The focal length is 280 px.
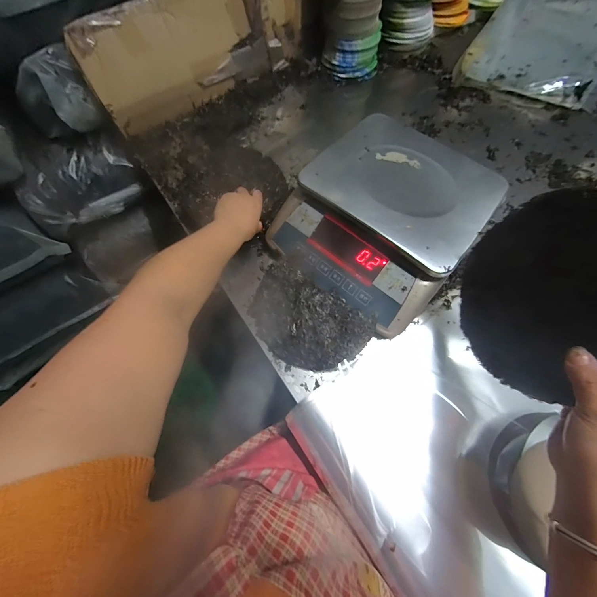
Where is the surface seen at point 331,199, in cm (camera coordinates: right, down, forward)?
(5.6, -16.5, 46.4)

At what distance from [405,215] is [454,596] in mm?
536

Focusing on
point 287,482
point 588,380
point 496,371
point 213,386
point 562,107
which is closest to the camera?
point 588,380

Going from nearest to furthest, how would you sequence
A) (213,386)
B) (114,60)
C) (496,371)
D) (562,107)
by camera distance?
(496,371)
(114,60)
(562,107)
(213,386)

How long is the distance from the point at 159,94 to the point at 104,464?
80.3cm

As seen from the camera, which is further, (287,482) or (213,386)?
(213,386)

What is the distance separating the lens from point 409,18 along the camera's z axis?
0.727 metres

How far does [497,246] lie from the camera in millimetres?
341

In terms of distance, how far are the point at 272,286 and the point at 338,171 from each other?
223 mm

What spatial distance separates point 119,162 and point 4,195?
0.271m

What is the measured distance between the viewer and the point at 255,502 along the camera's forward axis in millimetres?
247

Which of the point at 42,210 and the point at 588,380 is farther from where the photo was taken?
the point at 42,210

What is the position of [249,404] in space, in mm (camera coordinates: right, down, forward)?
(-182, 390, 1029)

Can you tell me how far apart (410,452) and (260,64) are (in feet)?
3.084

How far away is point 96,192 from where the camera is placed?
0.741 metres

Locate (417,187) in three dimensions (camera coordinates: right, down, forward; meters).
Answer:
(0.196, -0.181, 0.455)

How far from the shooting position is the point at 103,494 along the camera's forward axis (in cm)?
14.4

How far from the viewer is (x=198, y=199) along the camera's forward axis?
1.805 feet

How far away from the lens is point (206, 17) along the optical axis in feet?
2.044

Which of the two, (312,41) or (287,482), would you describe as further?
(312,41)

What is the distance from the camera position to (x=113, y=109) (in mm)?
630

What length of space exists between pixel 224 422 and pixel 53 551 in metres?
0.970

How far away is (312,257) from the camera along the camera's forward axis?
483mm
